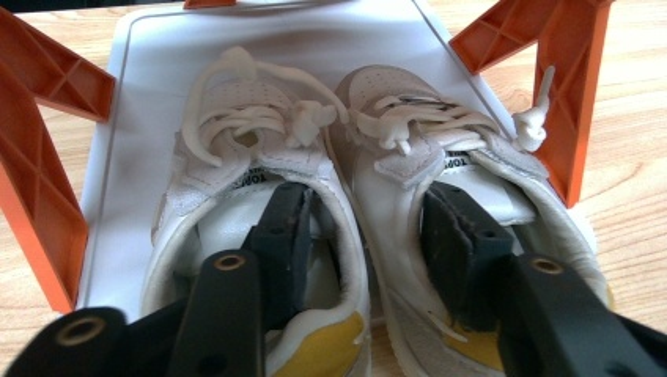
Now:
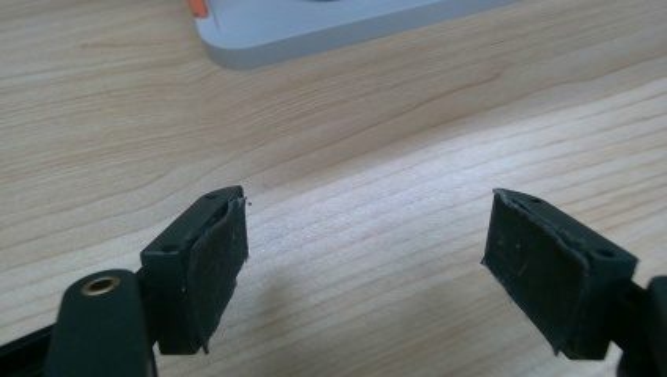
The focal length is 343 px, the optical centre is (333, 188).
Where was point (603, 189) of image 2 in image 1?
out of view
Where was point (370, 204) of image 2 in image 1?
out of view
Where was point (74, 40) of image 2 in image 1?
out of view
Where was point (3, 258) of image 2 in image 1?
out of view
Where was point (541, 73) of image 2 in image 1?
out of view
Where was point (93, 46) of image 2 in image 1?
out of view
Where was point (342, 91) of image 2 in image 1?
out of view
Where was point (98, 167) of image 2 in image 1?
out of view
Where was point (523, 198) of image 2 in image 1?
on the gripper
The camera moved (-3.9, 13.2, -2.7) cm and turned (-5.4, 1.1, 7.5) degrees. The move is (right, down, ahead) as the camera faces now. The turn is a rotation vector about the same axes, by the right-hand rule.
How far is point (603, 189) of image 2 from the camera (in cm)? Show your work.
Match in image 1: out of view, so can't triangulate
Depth by eye ≈ 13.3 cm
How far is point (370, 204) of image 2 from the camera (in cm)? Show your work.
Match in image 1: out of view, so can't triangulate
Depth by eye ≈ 13.2 cm
